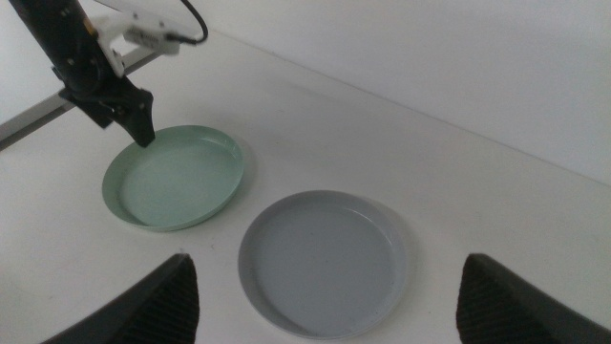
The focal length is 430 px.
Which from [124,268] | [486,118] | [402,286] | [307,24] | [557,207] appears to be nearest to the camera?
[402,286]

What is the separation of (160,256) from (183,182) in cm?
11.3

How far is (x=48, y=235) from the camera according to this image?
0.535 meters

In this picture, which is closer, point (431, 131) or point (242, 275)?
point (242, 275)

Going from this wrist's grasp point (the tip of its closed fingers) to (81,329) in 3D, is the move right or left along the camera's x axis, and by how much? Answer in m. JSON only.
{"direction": "left", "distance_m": 0.047}

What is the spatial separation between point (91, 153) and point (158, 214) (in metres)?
0.168

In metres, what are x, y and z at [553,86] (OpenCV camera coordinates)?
(0.299, -0.102, 0.524)

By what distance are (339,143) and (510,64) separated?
24.2 centimetres

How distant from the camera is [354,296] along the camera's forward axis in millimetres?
460

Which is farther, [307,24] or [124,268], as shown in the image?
[307,24]

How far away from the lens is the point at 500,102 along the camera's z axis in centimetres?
58.2

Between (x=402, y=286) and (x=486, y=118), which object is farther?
(x=486, y=118)

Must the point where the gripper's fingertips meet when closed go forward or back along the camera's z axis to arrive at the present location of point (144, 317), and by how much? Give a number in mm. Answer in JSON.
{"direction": "back", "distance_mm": 34}

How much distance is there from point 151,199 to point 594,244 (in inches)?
21.38

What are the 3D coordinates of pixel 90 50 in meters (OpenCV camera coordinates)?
(-0.227, -0.127, 0.457)

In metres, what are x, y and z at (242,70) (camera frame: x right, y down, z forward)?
(-0.112, -0.177, 0.759)

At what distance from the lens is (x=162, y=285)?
9.6 cm

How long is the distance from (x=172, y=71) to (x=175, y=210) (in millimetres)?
315

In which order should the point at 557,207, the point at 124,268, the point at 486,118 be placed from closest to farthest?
the point at 124,268
the point at 557,207
the point at 486,118

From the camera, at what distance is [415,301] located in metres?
0.460

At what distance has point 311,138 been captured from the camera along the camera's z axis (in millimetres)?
637

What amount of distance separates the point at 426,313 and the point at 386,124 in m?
0.297

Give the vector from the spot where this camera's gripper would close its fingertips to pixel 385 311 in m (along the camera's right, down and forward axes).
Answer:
(0.074, 0.111, 0.322)

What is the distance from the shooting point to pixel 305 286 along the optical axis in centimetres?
47.2

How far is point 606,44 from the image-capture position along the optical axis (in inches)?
18.09

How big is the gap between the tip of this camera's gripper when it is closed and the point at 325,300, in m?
0.357

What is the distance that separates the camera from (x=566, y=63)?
1.634 feet
